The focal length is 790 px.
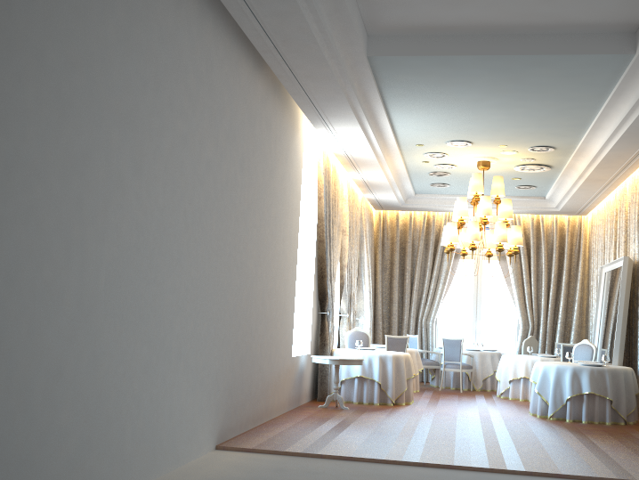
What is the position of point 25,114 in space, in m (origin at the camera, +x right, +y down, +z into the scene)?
(-1.62, -0.69, 4.35)

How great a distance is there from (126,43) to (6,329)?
233 cm

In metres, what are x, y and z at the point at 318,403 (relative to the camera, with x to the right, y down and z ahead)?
(-0.02, 2.59, 12.50)

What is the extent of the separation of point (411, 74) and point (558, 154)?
4873mm

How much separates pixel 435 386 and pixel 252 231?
31.0 feet

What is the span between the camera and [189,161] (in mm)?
6928

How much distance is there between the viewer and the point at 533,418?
1204 centimetres

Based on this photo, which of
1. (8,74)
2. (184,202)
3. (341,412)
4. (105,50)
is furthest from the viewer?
(341,412)

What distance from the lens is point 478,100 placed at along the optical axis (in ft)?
34.3

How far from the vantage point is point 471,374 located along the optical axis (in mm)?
16602

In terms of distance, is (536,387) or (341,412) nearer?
(341,412)

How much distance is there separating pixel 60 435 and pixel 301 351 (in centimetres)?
804

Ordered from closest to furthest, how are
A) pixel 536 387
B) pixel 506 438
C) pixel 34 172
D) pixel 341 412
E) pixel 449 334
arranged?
pixel 34 172, pixel 506 438, pixel 341 412, pixel 536 387, pixel 449 334

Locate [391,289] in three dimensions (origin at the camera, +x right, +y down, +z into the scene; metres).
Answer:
(1.72, 1.20, 18.95)

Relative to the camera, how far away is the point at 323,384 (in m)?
12.9

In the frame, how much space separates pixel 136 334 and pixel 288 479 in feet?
6.12

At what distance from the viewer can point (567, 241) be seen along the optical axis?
18.4 meters

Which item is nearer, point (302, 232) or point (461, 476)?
point (461, 476)

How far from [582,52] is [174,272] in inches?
199

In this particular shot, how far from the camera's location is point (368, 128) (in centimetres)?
1147

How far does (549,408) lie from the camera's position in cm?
1199

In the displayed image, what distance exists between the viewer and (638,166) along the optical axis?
1274cm

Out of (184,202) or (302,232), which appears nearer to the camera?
(184,202)
